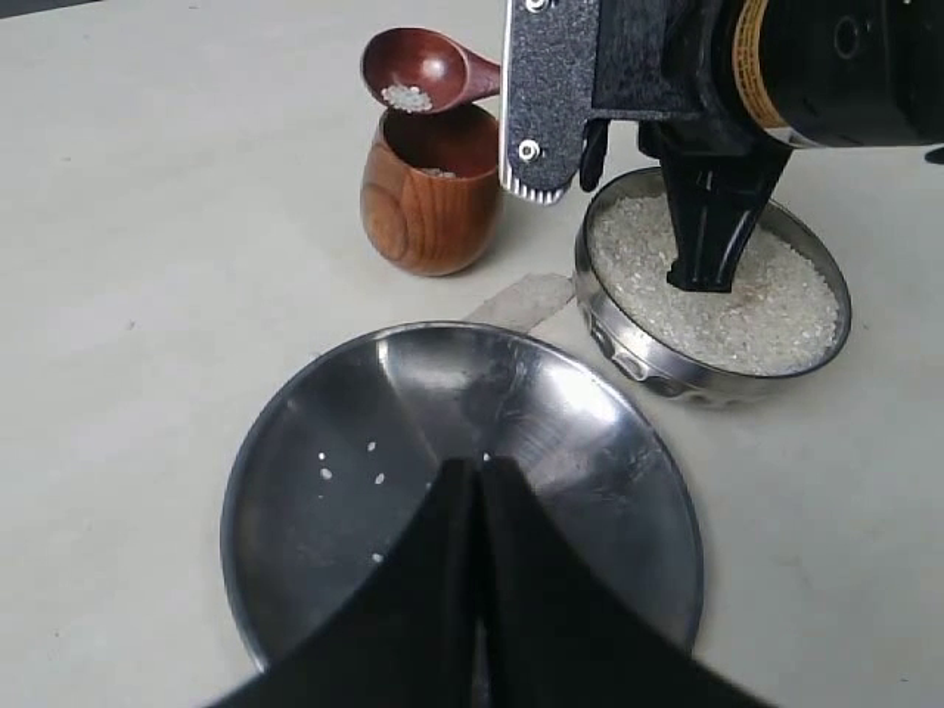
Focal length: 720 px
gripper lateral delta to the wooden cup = 2.2cm left
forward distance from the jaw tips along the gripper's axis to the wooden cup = 24.8cm
